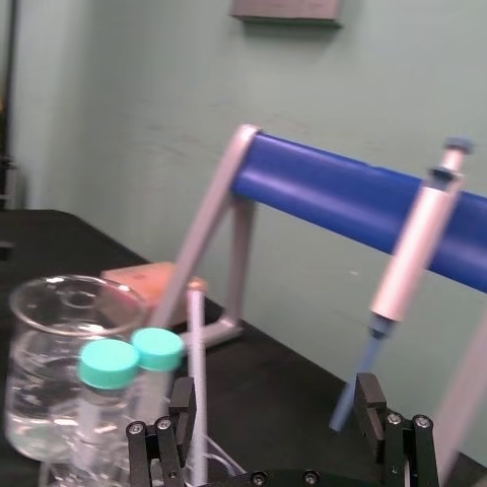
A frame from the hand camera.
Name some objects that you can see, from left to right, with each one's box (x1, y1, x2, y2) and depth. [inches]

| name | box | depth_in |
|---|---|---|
| glass beaker | [5, 275, 145, 462] | 12.8 |
| glass vial with teal cap | [70, 339, 138, 481] | 9.1 |
| cardboard box | [101, 262, 206, 326] | 20.5 |
| glass vial with teal cap | [130, 328, 185, 424] | 10.3 |
| white plastic rod | [188, 283, 208, 487] | 9.0 |
| white plastic rod | [371, 139, 471, 322] | 11.5 |

